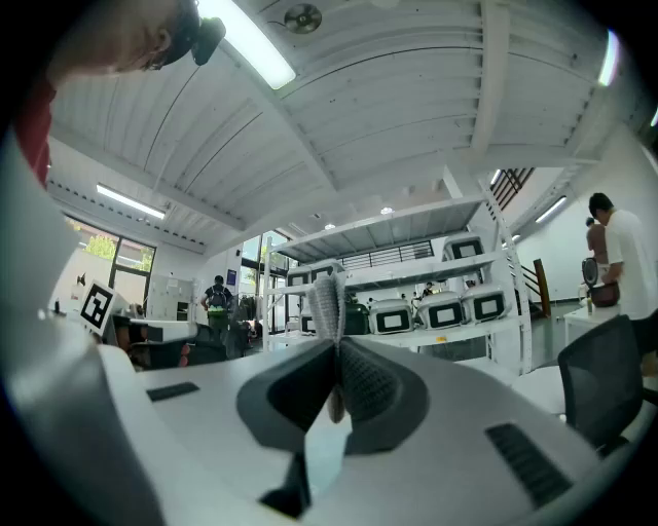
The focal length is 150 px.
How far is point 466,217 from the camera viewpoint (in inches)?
43.85

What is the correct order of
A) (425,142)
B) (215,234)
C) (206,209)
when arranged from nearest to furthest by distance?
(425,142) → (206,209) → (215,234)

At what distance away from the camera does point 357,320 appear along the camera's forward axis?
1.19m

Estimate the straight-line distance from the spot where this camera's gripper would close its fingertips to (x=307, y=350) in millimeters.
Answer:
25

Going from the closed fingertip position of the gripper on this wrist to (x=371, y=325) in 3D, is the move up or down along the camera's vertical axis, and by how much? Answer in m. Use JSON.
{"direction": "down", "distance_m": 0.438}

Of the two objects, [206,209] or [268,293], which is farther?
[206,209]

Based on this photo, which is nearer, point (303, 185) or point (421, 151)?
point (421, 151)

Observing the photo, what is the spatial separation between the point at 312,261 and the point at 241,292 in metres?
3.94

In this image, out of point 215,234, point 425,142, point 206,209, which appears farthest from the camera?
point 215,234

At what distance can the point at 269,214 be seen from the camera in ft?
8.31

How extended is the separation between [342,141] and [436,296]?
1.80 metres

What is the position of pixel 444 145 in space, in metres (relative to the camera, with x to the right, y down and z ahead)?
(1.392, -1.465, 1.430)

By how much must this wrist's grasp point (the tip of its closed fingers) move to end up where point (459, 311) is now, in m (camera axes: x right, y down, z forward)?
(0.869, 0.299, 0.766)

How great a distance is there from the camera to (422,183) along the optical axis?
5.481 feet

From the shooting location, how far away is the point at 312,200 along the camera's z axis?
2210 mm

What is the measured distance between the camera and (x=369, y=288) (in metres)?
1.57

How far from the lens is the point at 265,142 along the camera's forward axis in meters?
1.38

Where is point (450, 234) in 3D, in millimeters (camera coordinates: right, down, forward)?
(1219, -277, 1387)

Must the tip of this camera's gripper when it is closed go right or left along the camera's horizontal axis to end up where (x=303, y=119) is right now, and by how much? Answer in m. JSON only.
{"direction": "left", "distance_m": 0.296}

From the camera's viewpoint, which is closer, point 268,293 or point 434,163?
point 268,293

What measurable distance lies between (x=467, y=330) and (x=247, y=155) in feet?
8.49

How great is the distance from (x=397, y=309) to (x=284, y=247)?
114.6cm

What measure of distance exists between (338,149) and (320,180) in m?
0.43

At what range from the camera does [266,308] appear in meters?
1.35

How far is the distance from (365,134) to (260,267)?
5.46 m

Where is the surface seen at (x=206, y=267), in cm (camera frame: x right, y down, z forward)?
(-350.4, 17.9, 351.4)

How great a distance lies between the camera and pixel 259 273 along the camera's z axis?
5.44 m
